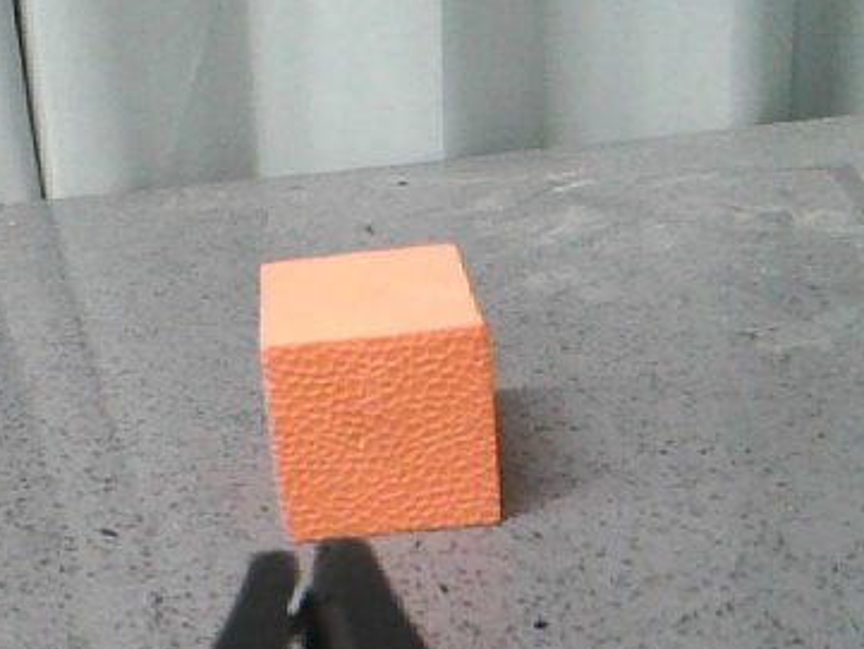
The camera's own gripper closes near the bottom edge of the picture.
**what sideways move puts the gripper in line with the orange cube at [374, 338]?**
Right by 1.3 centimetres.

**How much farther forward along the approach axis is the orange cube at [374, 338] than the fingertips?
(A) 17.8 centimetres (B) 28.4 centimetres**
A

